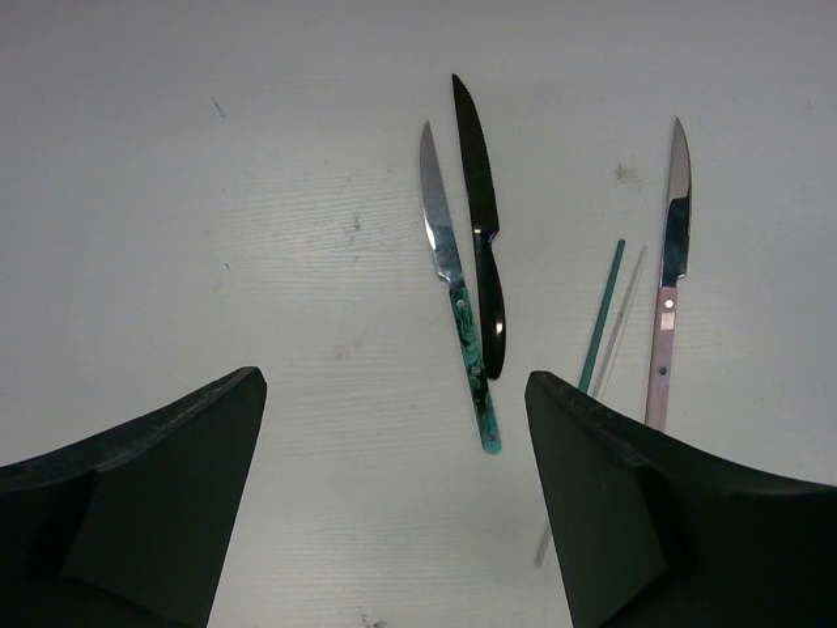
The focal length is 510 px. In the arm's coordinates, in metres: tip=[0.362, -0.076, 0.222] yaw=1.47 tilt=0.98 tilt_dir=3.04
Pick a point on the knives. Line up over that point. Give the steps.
Knives: pixel (458, 301)
Going straight down, the gripper lands at: (401, 375)
Error right in the image ≈ 0.037 m
Error up in the image ≈ 0.051 m
Image right, in the arm's axes = (cos(yaw), sin(yaw)) = (cos(1.47), sin(1.47)) = (0.101, 0.995)
Image up, in the arm's axes = (-sin(yaw), cos(yaw)) = (-0.995, 0.101)
Move = error right × image right + error up × image up = 0.037 × (0.101, 0.995) + 0.051 × (-0.995, 0.101) = (-0.047, 0.042) m
Goal = tip + move = (0.362, -0.076) + (-0.047, 0.042) = (0.315, -0.034) m
Distance to move = √((-0.047)² + 0.042²) = 0.063 m
Lined up before the move (within 0.02 m)? 0.063 ≥ 0.02, so no
